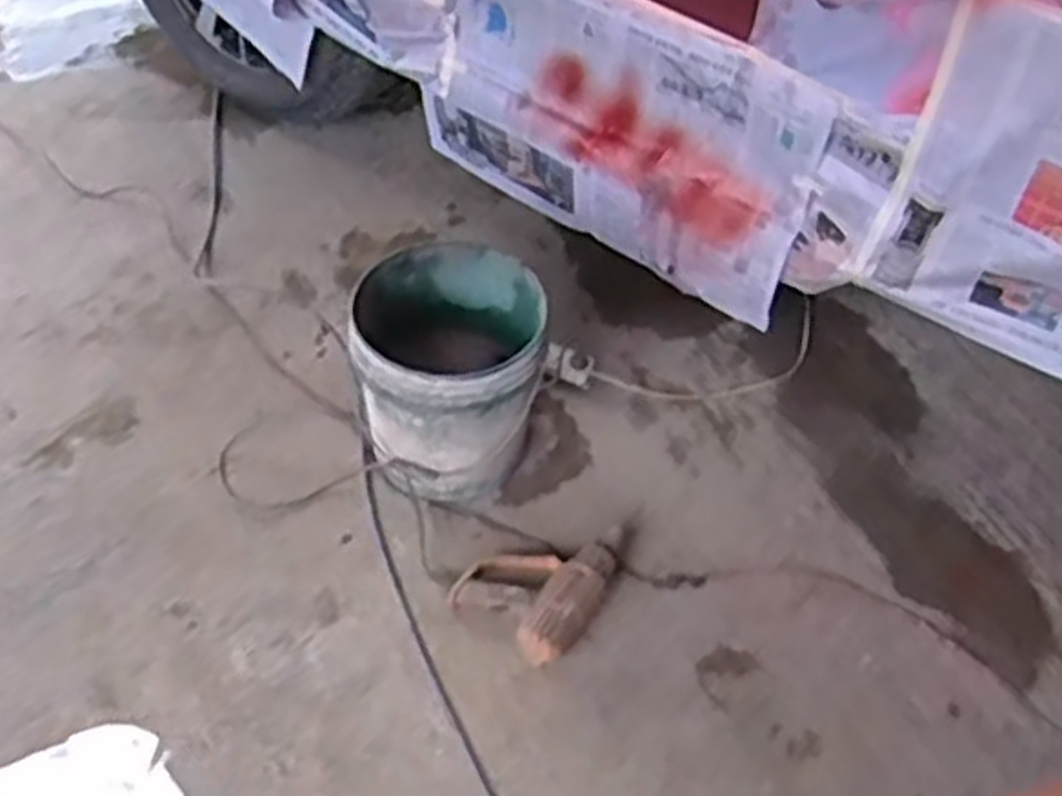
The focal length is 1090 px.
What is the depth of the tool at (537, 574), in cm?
167.8
